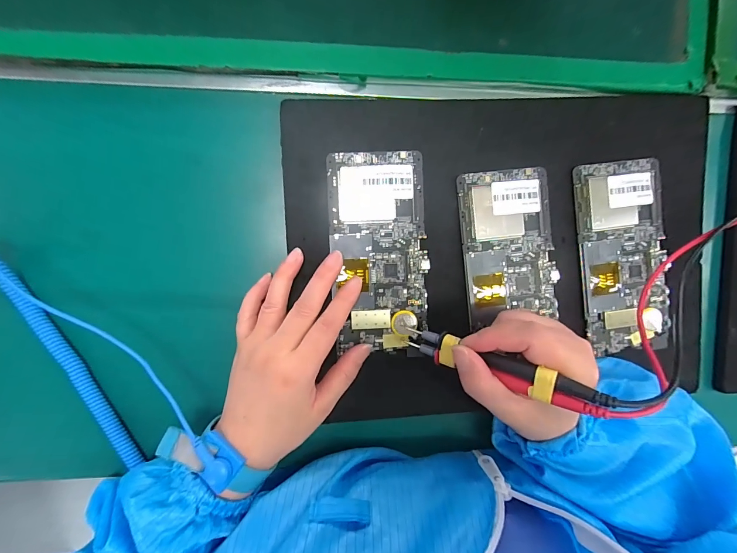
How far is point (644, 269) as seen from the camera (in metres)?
0.28

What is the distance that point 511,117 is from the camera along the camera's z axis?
0.888 feet

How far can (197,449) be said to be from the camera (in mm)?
226

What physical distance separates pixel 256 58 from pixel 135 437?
0.995ft

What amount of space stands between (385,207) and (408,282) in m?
0.06

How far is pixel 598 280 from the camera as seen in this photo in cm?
27.5

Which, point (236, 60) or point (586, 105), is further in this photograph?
point (586, 105)

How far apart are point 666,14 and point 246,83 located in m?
0.34

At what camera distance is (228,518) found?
0.777 ft

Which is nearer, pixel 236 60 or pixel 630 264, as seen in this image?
pixel 236 60

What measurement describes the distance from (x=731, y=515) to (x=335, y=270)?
0.33 metres

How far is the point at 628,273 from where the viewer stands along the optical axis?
0.28 meters

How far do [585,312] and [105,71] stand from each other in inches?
16.11

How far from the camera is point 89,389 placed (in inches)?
10.17

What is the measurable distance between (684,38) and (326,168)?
0.31 meters

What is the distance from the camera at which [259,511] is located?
0.771 ft

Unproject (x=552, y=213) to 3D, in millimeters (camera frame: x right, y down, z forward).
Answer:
(149, -51, 276)

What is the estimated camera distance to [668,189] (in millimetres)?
281

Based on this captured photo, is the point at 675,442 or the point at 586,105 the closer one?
the point at 675,442

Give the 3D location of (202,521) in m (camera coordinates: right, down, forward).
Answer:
(-0.111, 0.163, 0.228)

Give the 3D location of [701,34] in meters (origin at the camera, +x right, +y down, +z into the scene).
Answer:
(0.269, -0.195, 0.275)
